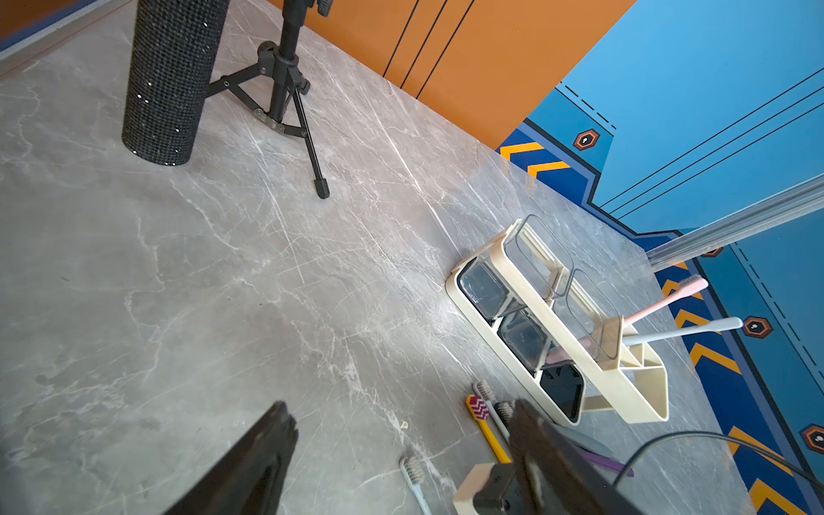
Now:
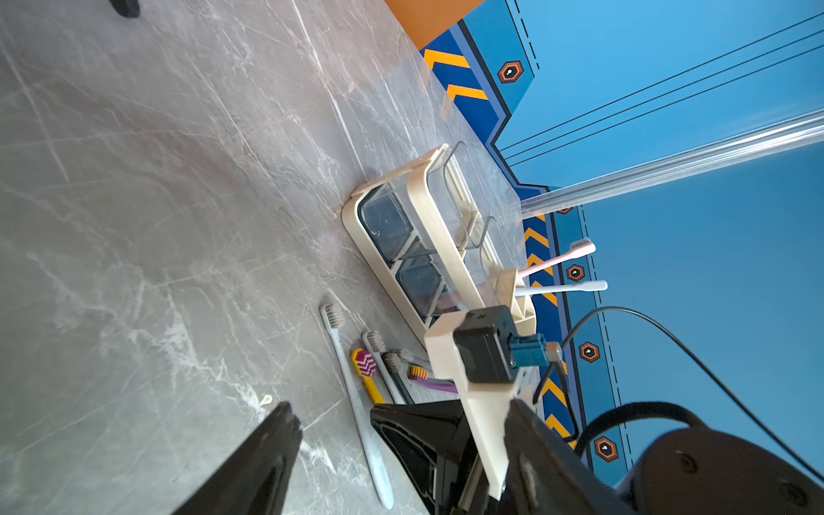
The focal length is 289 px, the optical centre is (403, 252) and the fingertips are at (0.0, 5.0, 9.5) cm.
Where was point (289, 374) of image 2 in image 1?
[418, 408]
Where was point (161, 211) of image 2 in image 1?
[341, 296]
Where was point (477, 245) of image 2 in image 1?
[562, 294]
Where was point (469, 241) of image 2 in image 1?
[555, 292]
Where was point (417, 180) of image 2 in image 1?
[497, 251]
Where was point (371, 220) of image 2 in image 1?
[470, 288]
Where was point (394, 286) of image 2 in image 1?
[497, 342]
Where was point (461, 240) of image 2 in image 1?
[548, 292]
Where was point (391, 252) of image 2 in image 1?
[491, 312]
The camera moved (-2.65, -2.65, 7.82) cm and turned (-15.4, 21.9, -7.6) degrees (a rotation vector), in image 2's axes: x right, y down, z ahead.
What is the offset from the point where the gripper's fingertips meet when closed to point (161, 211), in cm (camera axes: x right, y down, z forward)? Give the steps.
Match in image 1: (341, 296)
Lens distortion: small
With the camera's turn undone = (341, 296) rotated by (15.4, -21.9, 7.6) degrees = (207, 199)
Parallax in x = 207 - 161 = 46 px
Pixels from centre = 207 - 403 = -196 px
Depth = (focal length × move right - pixels from centre × move ahead) / parallax = (289 × (-2.65) - (-196) × 7.82) / 46 = (-765.85 - (-1532.72)) / 46 = 766.87 / 46 = 16.7 cm
Right of the camera ≈ -14.0 cm
Down from the camera ≈ -2.2 cm
From the fingertips = (right, down, depth) - fingertips = (-14.0, -2.2, 16.7) - (0.0, 5.0, 9.5) = (-14.0, -7.2, 7.2) cm
Between the fingers? no
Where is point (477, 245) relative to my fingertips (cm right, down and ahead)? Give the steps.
Match in image 1: (562, 294)
Lens distortion: small
With the camera's turn undone = (562, 294) rotated by (15.4, -21.9, 7.6) degrees = (436, 226)
Parallax in x = 436 - 477 = -41 px
Pixels from centre = 436 - 403 = 33 px
Depth = (focal length × move right - pixels from centre × move ahead) / parallax = (289 × (-2.65) - 33 × 7.82) / (-41) = (-765.85 - 258.06) / (-41) = -1023.91 / (-41) = 25.0 cm
Right of the camera = (x - centre x) × depth / focal length = (477 - 403) × 25.0 / 289 = 6.4 cm
Down from the camera = (y - centre y) × depth / focal length = (245 - 252) × 25.0 / 289 = -0.6 cm
From the fingertips = (right, down, depth) - fingertips = (6.4, -0.6, 25.0) - (0.0, 5.0, 9.5) = (6.4, -5.6, 15.5) cm
Between the fingers? no
